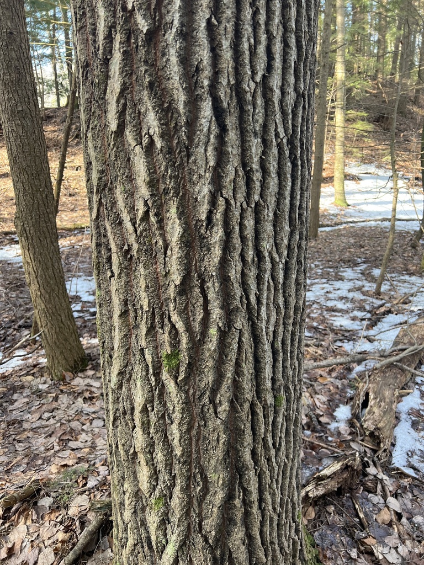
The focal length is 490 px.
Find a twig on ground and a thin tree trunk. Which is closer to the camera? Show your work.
Twig on ground: at (322, 444), depth ≈ 220.6 cm
Thin tree trunk: at (395, 185), depth ≈ 411.5 cm
Compare the depths: 220.6 < 411.5
Closer to the camera: twig on ground
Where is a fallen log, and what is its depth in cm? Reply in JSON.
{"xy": [333, 477], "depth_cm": 195.8}
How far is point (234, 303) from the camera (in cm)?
123.7
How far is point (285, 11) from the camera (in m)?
1.21
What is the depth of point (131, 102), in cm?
117.0
